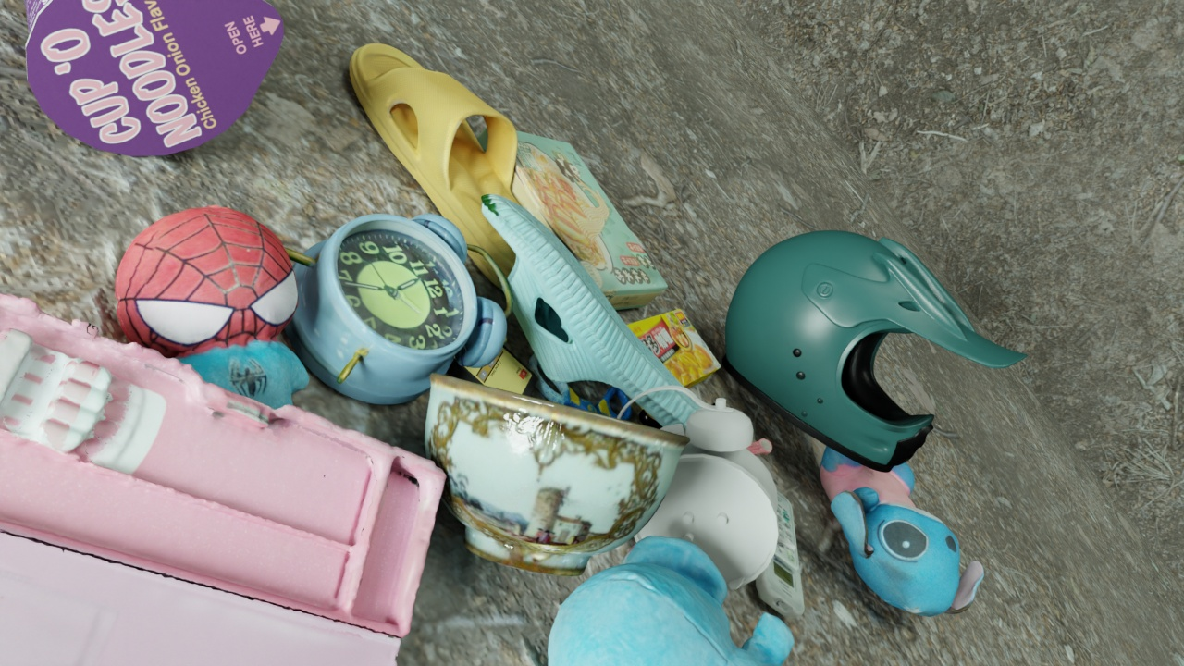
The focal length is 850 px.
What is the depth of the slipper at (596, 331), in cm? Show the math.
Edge pixels: (483, 196), (669, 424)
Actual span across the view ≈ 23.3 cm
Apparent span = sqrt((669 - 483)^2 + (424 - 196)^2) = 294 px
Depth = focal length * actual span / apparent span = 850 * 23.3 / 294 = 67.4 cm
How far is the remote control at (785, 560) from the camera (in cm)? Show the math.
Edge pixels: (779, 491), (791, 619)
Actual span across the view ≈ 11.3 cm
Apparent span = sqrt((791 - 779)^2 + (619 - 491)^2) = 129 px
Depth = focal length * actual span / apparent span = 850 * 11.3 / 129 = 74.5 cm
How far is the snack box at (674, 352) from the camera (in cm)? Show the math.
Edge pixels: (653, 316), (699, 383)
Actual span across the view ≈ 7.8 cm
Apparent span = sqrt((699 - 653)^2 + (383 - 316)^2) = 81 px
Depth = focal length * actual span / apparent span = 850 * 7.8 / 81 = 81.9 cm
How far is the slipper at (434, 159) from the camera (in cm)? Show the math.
Edge pixels: (351, 54), (513, 262)
Actual span across the view ≈ 22.5 cm
Apparent span = sqrt((513 - 351)^2 + (262 - 54)^2) = 264 px
Depth = focal length * actual span / apparent span = 850 * 22.5 / 264 = 72.4 cm
